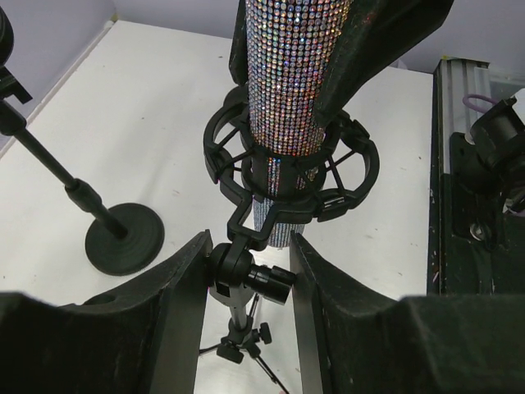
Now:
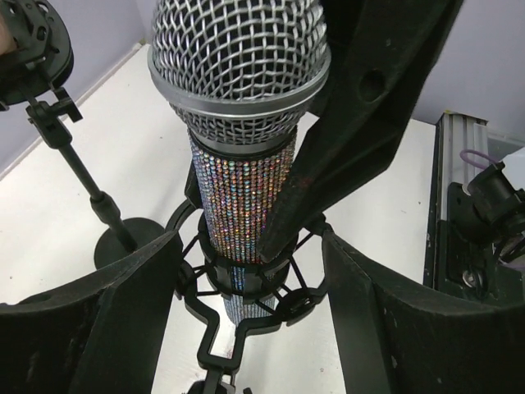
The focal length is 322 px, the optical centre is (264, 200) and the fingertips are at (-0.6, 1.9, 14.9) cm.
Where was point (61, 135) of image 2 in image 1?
[12, 119]
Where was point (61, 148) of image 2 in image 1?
[16, 135]
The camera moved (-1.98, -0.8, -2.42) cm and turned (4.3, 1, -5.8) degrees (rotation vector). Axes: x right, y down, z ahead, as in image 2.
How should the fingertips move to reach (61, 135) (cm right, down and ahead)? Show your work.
In image 1: (12, 119)
Lens distortion: small
With the camera's turn undone = (12, 119) rotated by (-4.3, -1, 5.8) degrees = (16, 118)
Shift in x = 16 - 61 = -45 px
Pixels from centre = 16 - 264 = -248 px
Depth = (focal length · move right - pixels from centre · move ahead) / shift = (322 · (-1.98) - (-248) · (-2.42)) / (-45) = (-637.56 - 600.16) / (-45) = -1237.72 / (-45) = 27.5 cm
Right of the camera ≈ -17.5 cm
Down from the camera ≈ -5.7 cm
From the fingertips = (right, down, depth) - fingertips = (-17.5, -5.7, 27.5) - (-0.6, 1.9, 14.9) = (-16.9, -7.6, 12.6) cm
Is that point where the fingertips would close? no
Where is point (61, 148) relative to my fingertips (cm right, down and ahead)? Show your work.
In image 1: (16, 135)
Lens distortion: small
With the camera's turn undone = (16, 135) rotated by (-4.3, -1, 5.8) degrees = (17, 134)
Shift in x = 17 - 61 = -44 px
Pixels from centre = 17 - 264 = -247 px
Depth = (focal length · move right - pixels from centre · move ahead) / shift = (322 · (-1.98) - (-247) · (-2.42)) / (-44) = (-637.56 - 597.74) / (-44) = -1235.3 / (-44) = 28.1 cm
Right of the camera ≈ -17.9 cm
Down from the camera ≈ -4.6 cm
From the fingertips = (right, down, depth) - fingertips = (-17.9, -4.6, 28.1) - (-0.6, 1.9, 14.9) = (-17.3, -6.5, 13.2) cm
Is that point where the fingertips would close? no
